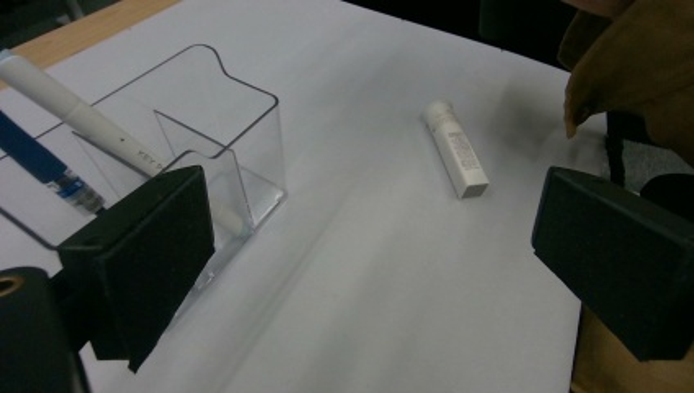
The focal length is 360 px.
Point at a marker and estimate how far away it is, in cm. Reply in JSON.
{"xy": [22, 148], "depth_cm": 14.2}
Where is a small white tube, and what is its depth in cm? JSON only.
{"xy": [464, 167], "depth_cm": 26.7}
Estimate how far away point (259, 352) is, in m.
0.199
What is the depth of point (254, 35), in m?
0.402
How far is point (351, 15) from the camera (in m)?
0.442
